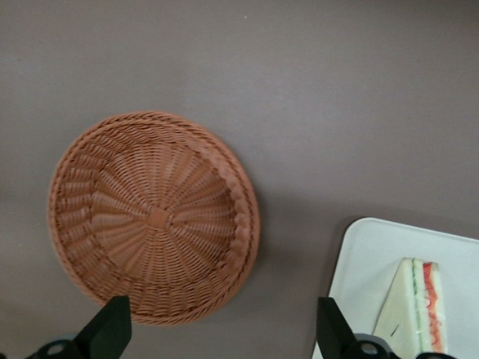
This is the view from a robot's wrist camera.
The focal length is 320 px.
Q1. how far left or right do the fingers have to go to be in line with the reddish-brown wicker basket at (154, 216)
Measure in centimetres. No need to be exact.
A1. left 13

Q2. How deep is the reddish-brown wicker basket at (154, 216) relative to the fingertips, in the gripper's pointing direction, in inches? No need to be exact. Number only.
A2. 12

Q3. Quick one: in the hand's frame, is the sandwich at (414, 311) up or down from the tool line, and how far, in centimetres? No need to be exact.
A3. down 13

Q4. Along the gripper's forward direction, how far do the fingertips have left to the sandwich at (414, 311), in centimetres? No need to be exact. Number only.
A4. 22

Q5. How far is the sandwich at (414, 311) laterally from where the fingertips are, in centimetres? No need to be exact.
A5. right 22

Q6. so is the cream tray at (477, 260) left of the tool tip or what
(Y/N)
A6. N

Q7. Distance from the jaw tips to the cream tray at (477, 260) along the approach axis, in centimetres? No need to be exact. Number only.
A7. 27

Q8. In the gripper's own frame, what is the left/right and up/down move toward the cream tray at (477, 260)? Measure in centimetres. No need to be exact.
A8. right 33, then down 8

